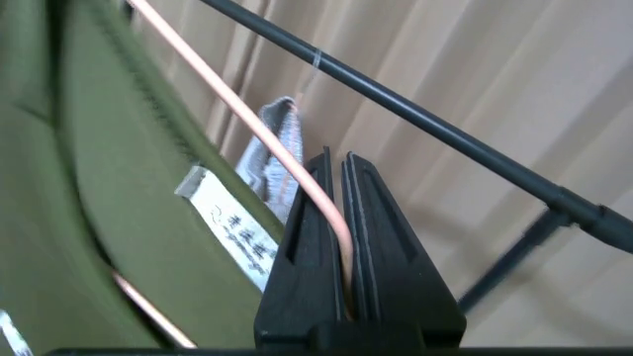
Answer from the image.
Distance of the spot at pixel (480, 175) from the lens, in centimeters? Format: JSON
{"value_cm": 57}
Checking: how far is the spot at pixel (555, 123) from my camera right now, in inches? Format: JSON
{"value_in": 19}
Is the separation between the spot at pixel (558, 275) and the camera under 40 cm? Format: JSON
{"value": false}
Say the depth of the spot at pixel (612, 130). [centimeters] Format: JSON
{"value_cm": 46}
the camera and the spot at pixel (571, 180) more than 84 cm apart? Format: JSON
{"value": false}
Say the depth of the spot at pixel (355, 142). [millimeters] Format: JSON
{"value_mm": 642}
